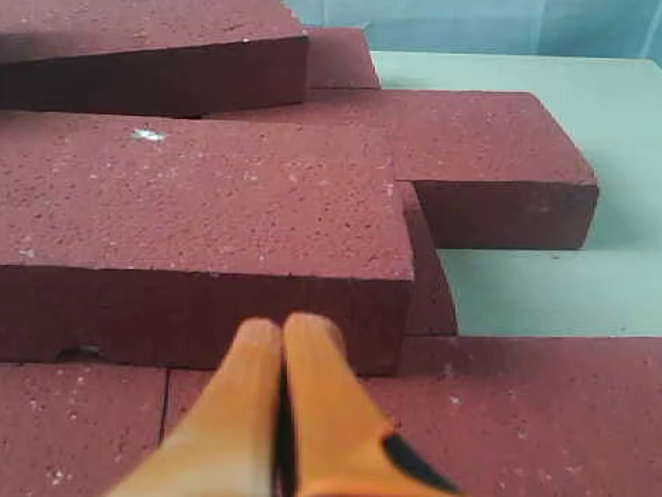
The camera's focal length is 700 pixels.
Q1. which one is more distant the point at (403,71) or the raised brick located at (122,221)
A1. the point at (403,71)

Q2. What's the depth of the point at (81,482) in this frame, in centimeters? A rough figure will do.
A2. roughly 24 cm

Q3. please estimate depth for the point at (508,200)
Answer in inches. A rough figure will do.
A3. roughly 17 in

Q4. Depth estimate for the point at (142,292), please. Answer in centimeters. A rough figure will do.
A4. roughly 26 cm

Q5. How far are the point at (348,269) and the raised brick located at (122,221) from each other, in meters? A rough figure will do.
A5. roughly 0.09 m

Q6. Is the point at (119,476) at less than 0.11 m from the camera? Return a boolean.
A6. false

